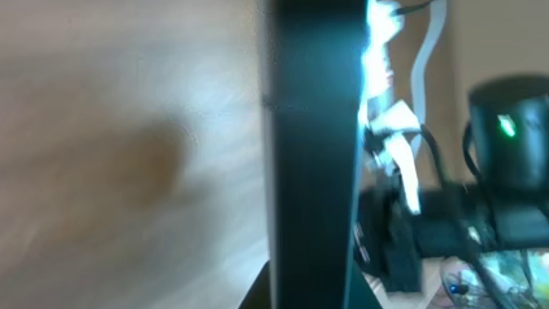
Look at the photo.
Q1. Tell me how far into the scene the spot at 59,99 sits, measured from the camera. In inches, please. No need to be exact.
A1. 11 in

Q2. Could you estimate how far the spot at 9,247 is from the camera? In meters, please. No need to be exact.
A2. 0.27 m

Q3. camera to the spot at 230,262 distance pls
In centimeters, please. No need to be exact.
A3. 40 cm

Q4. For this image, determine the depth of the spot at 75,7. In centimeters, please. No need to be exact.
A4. 29 cm

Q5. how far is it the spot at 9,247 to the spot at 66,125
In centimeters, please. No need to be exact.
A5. 8 cm

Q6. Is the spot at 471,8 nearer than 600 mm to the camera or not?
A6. No

